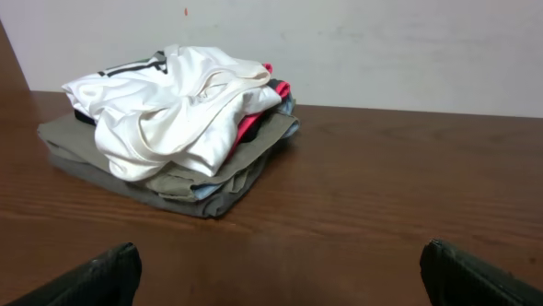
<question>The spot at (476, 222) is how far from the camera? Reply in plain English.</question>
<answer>Close to 0.336 meters.</answer>
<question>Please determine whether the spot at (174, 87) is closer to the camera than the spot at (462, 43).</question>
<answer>yes</answer>
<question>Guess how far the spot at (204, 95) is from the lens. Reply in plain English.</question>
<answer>Maybe 0.356 meters.</answer>
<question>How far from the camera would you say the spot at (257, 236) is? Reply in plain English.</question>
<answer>About 0.314 meters.</answer>
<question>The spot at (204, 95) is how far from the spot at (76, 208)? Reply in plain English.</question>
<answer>They're about 0.192 meters apart.</answer>
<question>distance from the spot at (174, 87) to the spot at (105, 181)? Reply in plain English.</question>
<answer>I get 0.141 meters.</answer>
